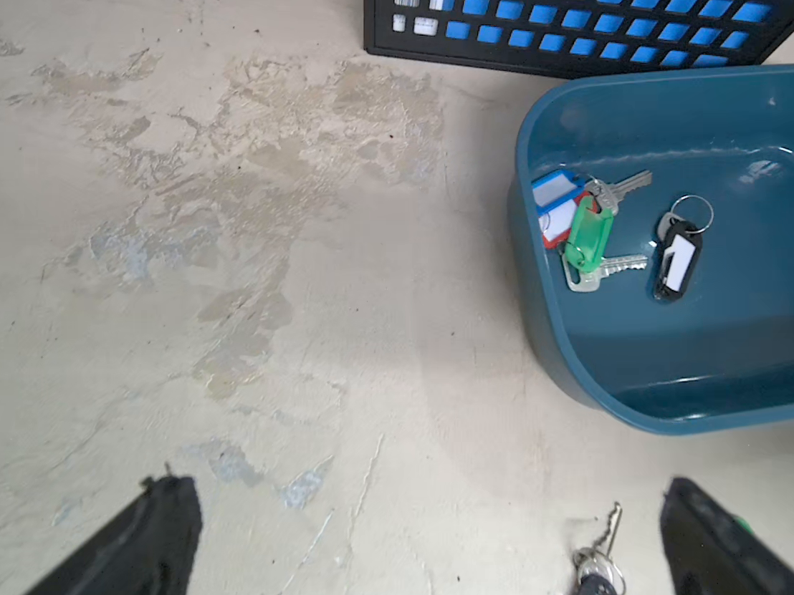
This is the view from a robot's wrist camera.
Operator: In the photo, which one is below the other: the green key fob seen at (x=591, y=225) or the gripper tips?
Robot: The gripper tips appear below the green key fob seen at (x=591, y=225) in the photo.
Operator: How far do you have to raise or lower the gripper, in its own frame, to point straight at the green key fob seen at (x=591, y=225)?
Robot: Go 1.6 inches down.
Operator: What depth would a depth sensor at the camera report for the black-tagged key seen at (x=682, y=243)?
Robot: Approximately 11.4 inches.
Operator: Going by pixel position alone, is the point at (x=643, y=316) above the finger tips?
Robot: Yes.
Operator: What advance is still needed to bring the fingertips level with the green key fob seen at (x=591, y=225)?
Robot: About 7.7 inches along the axis.
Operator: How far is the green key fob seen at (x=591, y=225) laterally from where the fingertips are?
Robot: I'd say 3.8 inches right.
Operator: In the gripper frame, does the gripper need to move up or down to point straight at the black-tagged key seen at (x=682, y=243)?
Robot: Move down.
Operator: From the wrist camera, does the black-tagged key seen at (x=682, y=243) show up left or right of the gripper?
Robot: That's right.
